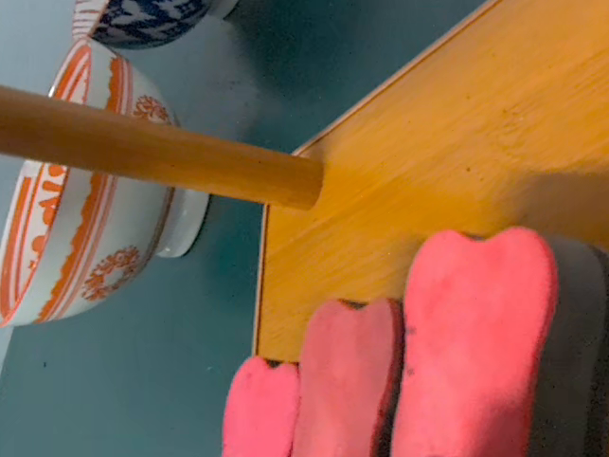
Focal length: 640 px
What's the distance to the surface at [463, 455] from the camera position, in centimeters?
Roughly 10.0cm.
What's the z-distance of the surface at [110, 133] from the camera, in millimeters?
Roughly 179mm.
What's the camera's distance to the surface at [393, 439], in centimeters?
Roughly 11.8cm.
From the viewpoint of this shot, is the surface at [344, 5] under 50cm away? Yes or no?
Yes.
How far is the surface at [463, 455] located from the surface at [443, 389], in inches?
Roughly 0.4in.
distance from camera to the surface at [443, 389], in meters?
Roughly 0.107m.
